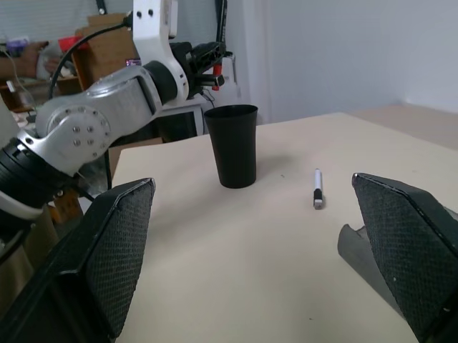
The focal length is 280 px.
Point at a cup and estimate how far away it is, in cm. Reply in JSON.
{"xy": [232, 145], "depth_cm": 38.7}
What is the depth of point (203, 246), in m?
0.305
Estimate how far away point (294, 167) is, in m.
0.458
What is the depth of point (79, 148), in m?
0.247
